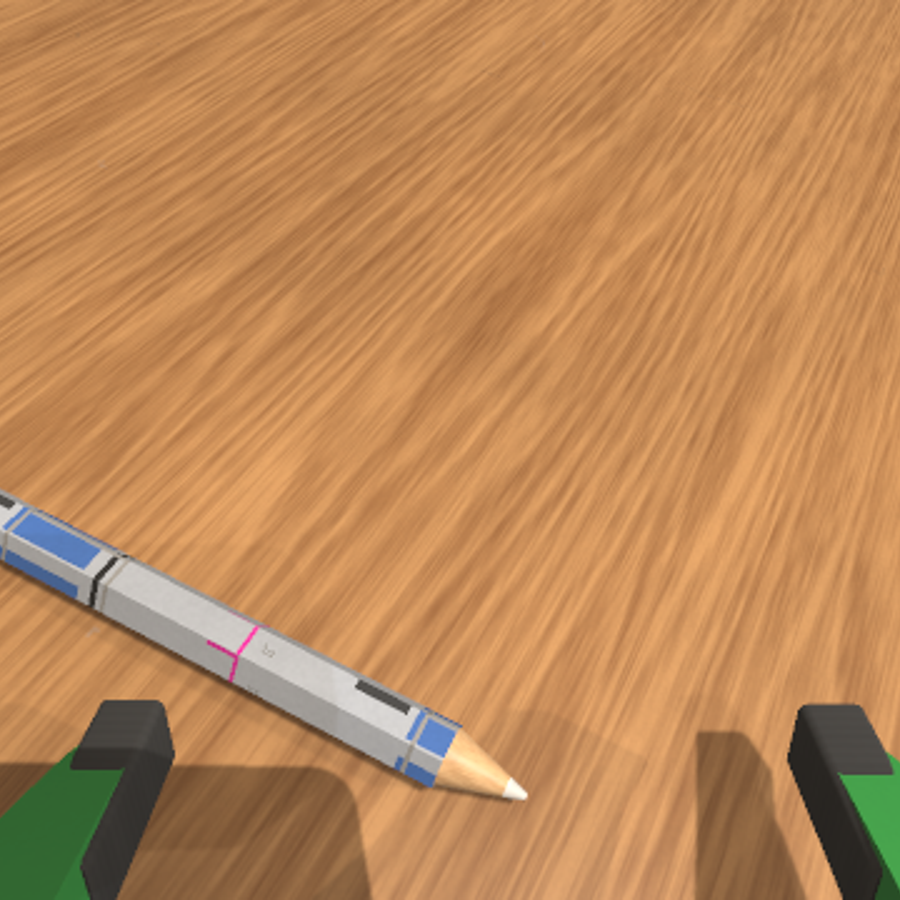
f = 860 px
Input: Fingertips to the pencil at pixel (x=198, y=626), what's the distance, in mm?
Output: ~40 mm
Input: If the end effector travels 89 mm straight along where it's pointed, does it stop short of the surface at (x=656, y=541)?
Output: nope
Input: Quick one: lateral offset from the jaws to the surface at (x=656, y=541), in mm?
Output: right by 29 mm
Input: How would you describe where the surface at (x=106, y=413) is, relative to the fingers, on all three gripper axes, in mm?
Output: left by 64 mm; up by 18 mm; forward by 54 mm
